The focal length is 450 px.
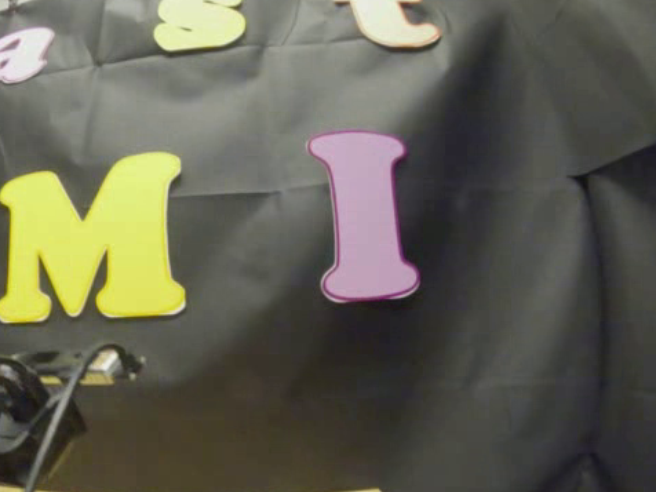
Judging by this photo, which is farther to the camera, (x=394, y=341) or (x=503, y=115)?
(x=503, y=115)

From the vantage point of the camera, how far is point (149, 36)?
807mm

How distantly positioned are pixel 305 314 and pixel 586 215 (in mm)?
535

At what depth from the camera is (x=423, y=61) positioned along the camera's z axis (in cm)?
77.2

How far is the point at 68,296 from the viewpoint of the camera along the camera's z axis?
2.068 ft

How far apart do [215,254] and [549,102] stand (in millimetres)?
707

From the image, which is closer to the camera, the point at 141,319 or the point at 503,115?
the point at 141,319

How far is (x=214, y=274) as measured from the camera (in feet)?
2.151

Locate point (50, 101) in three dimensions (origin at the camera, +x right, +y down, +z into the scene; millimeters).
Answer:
(-533, -373, 743)

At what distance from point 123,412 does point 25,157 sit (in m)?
0.580

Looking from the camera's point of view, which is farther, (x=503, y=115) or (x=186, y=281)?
(x=503, y=115)

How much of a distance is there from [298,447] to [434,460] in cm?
22.5

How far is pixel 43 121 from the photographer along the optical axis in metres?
0.724

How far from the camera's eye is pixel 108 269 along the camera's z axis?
2.136 ft

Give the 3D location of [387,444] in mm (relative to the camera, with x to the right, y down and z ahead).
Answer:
(109, 346, 636)

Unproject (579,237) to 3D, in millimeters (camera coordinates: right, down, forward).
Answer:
(441, -41, 687)

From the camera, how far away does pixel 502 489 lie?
0.604 metres

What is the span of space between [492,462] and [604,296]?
365mm

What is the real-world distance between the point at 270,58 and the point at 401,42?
0.258m

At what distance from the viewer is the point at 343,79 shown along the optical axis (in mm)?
772

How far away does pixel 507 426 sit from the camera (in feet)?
2.059
